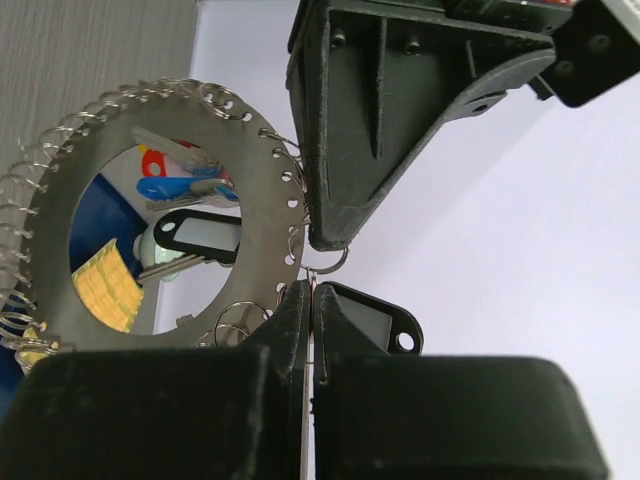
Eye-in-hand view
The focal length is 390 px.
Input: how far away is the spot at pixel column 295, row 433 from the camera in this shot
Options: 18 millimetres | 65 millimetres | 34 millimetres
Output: 65 millimetres
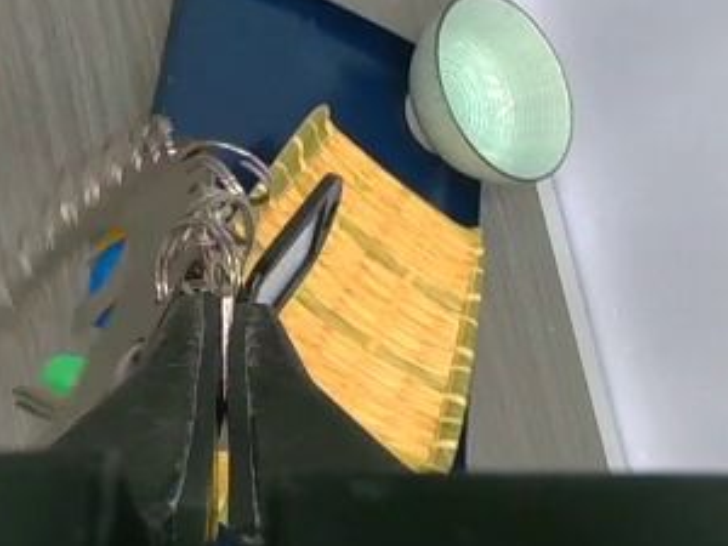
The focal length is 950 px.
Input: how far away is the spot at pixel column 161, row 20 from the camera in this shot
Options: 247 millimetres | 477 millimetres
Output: 477 millimetres
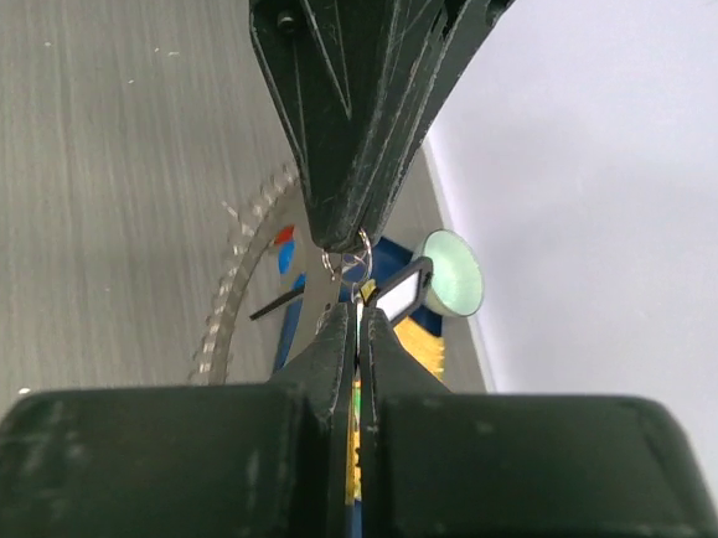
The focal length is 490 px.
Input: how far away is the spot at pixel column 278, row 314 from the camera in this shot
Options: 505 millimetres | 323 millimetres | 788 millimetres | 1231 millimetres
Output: 505 millimetres
